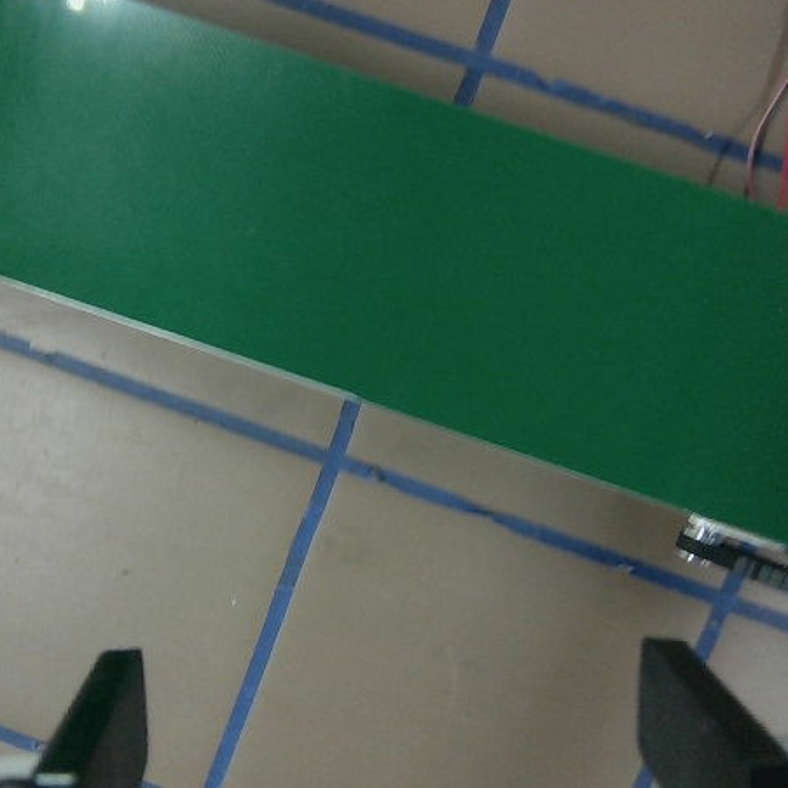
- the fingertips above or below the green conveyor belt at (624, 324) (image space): below
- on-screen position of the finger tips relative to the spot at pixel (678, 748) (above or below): above
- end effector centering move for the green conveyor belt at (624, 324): right by 4.9in, then up by 2.3in
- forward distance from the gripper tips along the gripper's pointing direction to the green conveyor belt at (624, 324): 8.7in
